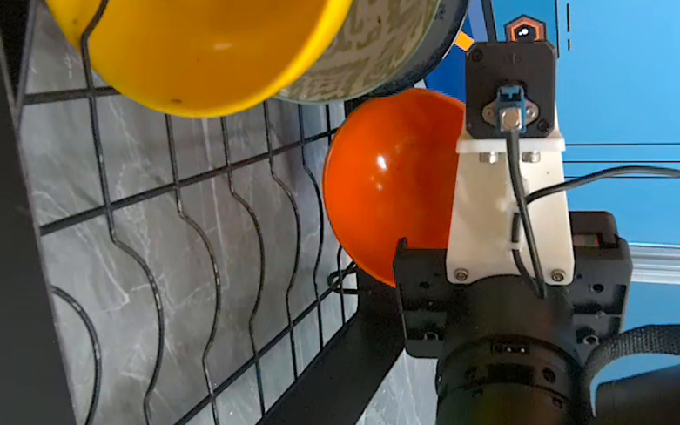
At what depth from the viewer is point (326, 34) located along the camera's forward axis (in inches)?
7.16

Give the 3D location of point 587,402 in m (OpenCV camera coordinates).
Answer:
(0.092, 0.066, 0.202)

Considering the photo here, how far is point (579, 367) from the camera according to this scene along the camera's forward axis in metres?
0.209

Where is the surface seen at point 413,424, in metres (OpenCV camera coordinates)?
(0.085, 0.222, 0.637)

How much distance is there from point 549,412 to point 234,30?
6.36 inches

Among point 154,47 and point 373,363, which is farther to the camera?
point 373,363

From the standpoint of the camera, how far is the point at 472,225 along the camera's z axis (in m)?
0.232

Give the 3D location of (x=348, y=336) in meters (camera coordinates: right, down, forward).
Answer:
(0.009, 0.079, 0.398)

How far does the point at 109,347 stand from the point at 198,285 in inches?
2.24

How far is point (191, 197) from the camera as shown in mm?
298

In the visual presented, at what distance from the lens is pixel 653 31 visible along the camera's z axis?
554mm

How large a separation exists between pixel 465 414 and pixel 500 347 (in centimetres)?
2.7

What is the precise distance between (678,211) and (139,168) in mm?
779

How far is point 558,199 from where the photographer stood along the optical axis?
21.4 centimetres

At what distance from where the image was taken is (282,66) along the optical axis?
189mm

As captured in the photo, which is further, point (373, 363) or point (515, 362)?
point (373, 363)

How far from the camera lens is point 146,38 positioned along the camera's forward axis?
0.215 meters

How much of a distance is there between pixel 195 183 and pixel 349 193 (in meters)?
0.098

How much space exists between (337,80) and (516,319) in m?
0.130

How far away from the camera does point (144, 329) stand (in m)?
0.271
